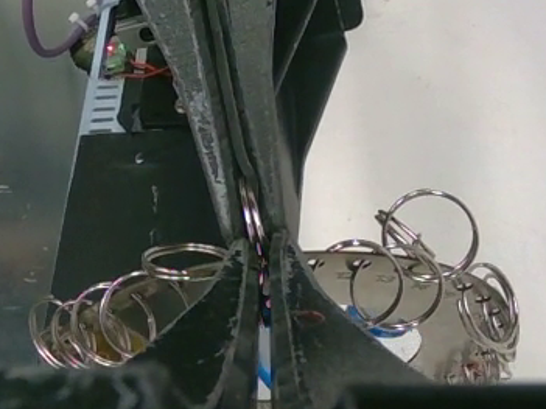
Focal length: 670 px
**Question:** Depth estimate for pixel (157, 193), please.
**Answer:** 479mm

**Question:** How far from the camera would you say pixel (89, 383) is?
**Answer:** 33mm

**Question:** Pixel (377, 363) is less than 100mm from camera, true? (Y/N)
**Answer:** Y

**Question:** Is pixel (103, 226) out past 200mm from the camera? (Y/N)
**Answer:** Y

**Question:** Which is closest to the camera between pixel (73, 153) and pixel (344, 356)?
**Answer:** pixel (344, 356)

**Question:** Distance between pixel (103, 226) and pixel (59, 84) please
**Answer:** 144mm

